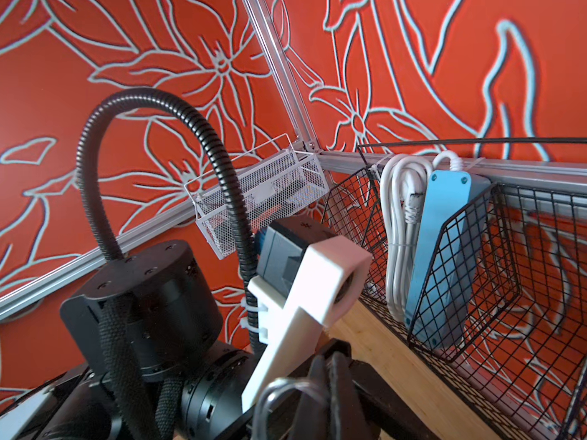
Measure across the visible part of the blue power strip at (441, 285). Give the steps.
Real size ≈ 15.8 cm
Opposite edges: (431, 348), (462, 171)
Size in pixels = √((462 − 431)² + (348 − 171)²) = 180 px
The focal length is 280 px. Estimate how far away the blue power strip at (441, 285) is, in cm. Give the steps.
Distance from the camera = focal length × real size ÷ size in pixels = 280 × 15.8 ÷ 180 = 24.6 cm
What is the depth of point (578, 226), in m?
0.255
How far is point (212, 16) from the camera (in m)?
0.576
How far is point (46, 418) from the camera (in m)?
0.155
